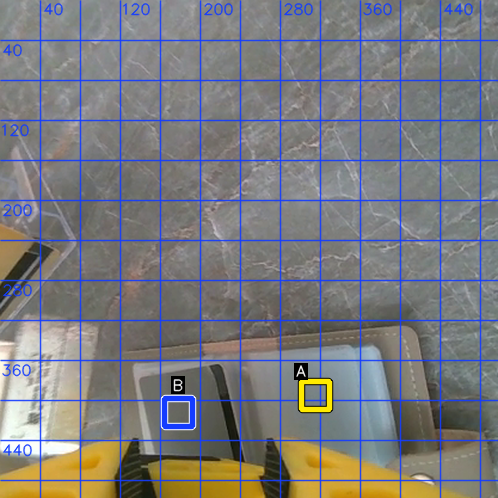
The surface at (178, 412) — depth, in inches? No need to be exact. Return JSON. {"value_in": 9}
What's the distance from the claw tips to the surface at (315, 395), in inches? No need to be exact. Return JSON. {"value_in": 4}
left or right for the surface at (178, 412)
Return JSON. {"value": "left"}
